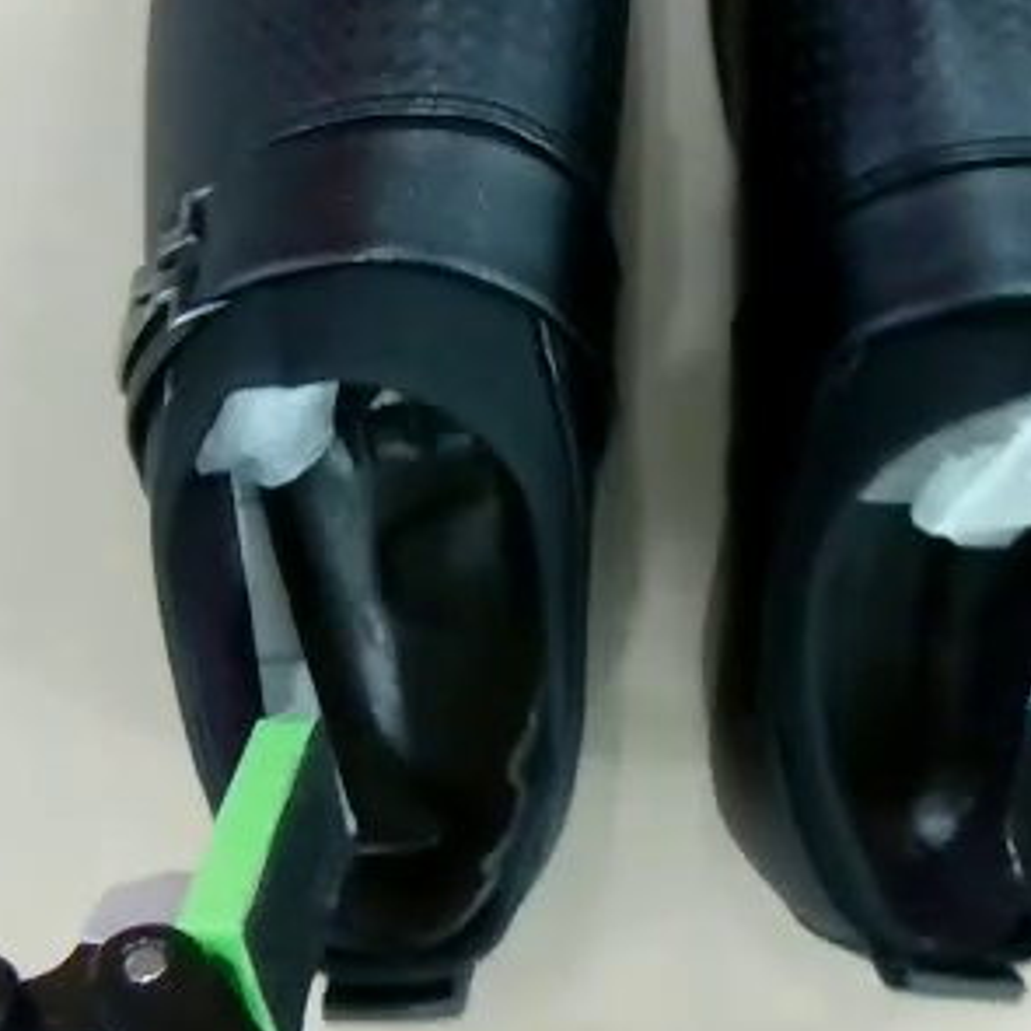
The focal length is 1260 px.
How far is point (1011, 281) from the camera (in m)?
0.17
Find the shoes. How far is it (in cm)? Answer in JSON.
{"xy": [386, 211], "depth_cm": 16.1}
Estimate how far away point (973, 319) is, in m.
0.17
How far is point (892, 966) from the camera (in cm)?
19.0
